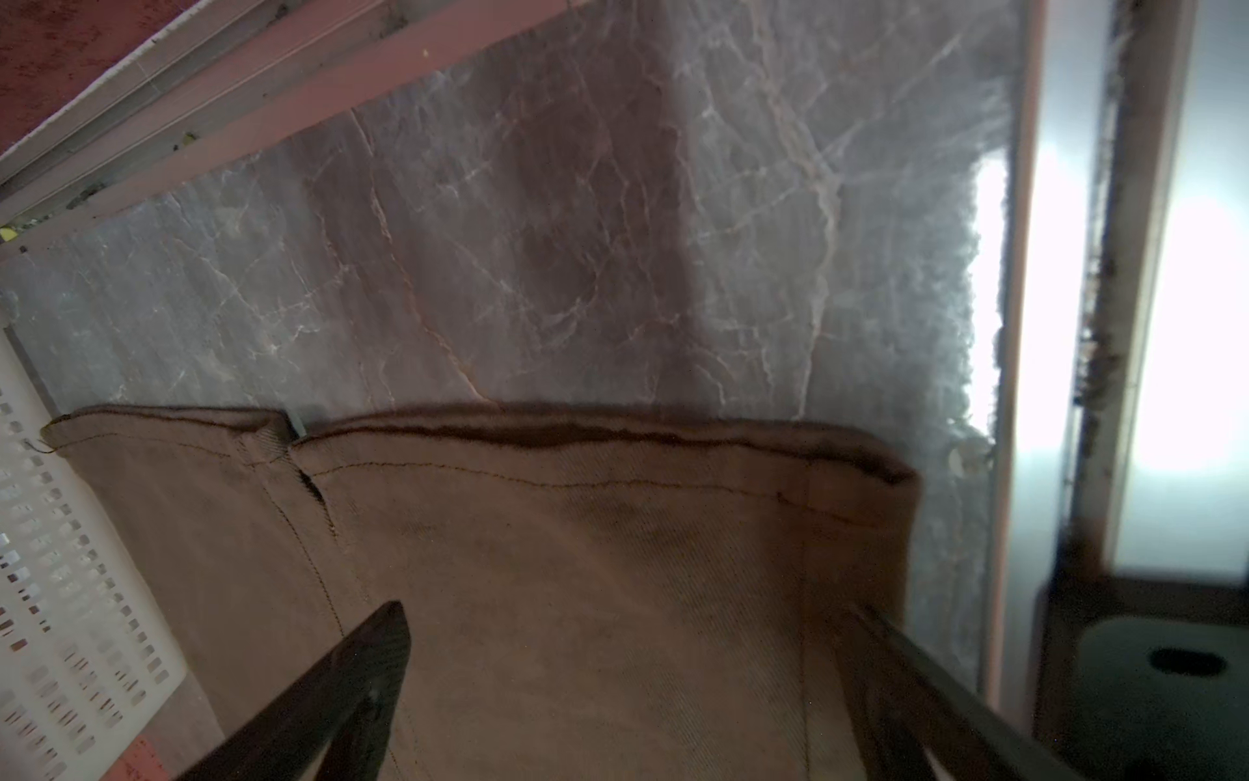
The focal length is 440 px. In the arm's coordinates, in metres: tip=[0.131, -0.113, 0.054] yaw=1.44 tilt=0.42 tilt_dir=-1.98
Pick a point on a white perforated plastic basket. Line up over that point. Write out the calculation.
White perforated plastic basket: pixel (93, 665)
Where the gripper would land: (665, 516)
Offset right in the image ≈ -0.347 m
Offset up in the image ≈ -0.170 m
Image right, in the arm's axes = (cos(yaw), sin(yaw)) = (cos(1.44), sin(1.44)) = (0.130, 0.991)
Image up, in the arm's axes = (-sin(yaw), cos(yaw)) = (-0.991, 0.130)
Move = offset right × image right + offset up × image up = -0.347 × (0.130, 0.991) + (-0.170) × (-0.991, 0.130) = (0.123, -0.366) m
Goal = tip + move = (0.131, -0.113) + (0.123, -0.366) = (0.254, -0.479) m
Length of the move = √(0.123² + (-0.366)²) = 0.386 m
Lined up already (within 0.02 m)? 0.386 ≥ 0.02, so no
